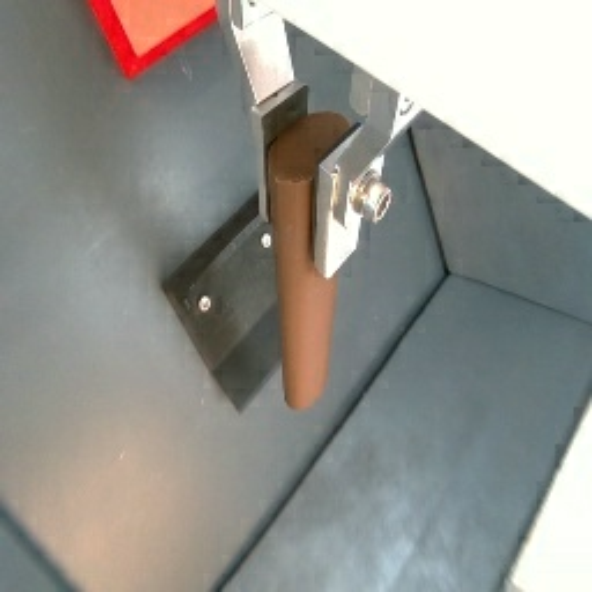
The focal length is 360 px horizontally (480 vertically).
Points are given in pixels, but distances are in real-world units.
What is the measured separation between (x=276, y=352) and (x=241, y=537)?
0.159 meters

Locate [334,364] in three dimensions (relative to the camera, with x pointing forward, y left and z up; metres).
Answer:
(0.423, -0.053, -0.060)

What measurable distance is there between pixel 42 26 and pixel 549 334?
601mm

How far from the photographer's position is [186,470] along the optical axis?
0.339m

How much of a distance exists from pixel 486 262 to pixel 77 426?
0.498 m

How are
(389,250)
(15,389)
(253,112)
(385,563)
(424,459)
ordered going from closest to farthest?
(253,112), (15,389), (385,563), (424,459), (389,250)

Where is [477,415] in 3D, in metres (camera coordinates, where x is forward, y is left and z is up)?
(0.439, -0.231, -0.110)

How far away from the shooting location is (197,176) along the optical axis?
0.320 meters

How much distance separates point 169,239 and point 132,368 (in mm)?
89

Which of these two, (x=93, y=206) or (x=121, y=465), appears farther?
(x=121, y=465)

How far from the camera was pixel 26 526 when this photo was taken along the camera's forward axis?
10.82 inches

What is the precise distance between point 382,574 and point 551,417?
10.23 inches

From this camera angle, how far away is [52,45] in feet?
0.843

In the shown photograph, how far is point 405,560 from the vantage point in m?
0.379

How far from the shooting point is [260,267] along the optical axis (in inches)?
13.93

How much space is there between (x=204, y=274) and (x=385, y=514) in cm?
28.5

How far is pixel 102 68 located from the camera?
275 mm

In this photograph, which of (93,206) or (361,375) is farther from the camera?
(361,375)

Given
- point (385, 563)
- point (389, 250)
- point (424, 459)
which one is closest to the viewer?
point (385, 563)

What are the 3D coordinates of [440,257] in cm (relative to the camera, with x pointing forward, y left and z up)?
(50.9, -21.4, 4.0)

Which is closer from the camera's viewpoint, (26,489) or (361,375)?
(26,489)

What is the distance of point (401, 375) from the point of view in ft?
1.483

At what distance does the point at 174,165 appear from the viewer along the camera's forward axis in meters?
0.309
